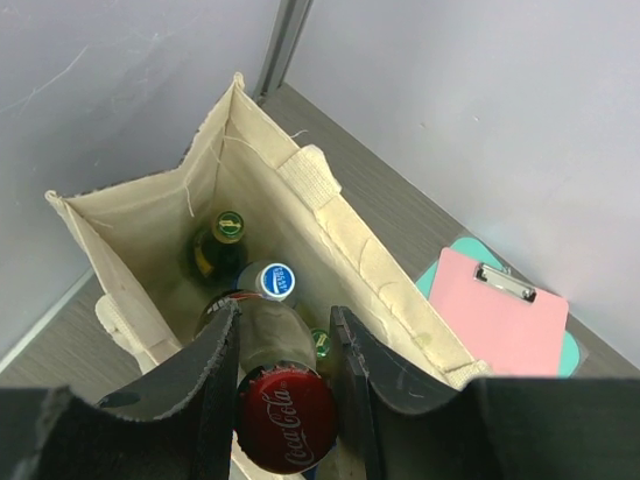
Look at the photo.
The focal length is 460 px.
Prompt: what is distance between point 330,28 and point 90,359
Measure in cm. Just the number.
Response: 48.0

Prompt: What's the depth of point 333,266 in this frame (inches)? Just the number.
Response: 13.3

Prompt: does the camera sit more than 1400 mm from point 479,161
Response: no

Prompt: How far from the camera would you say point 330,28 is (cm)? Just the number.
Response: 56.0

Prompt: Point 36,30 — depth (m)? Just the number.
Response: 0.251

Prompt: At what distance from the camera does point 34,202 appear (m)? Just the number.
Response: 0.356

